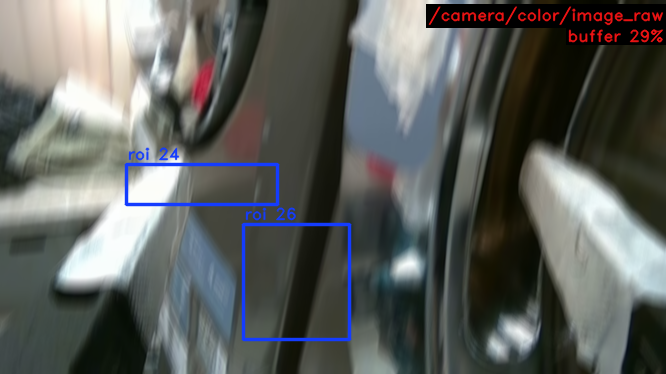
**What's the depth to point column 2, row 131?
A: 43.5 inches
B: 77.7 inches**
A

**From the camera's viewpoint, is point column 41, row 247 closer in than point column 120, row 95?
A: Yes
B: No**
A

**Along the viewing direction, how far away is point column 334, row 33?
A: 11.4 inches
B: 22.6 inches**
A

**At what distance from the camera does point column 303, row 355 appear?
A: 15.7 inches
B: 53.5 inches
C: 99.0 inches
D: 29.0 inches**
A

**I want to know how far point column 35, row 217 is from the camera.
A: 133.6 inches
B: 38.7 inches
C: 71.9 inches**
B

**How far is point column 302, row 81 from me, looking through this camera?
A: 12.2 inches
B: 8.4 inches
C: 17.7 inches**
A

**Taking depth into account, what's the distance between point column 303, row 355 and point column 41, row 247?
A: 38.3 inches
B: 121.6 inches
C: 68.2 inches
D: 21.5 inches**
A

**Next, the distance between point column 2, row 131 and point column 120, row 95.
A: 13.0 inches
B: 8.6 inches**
A

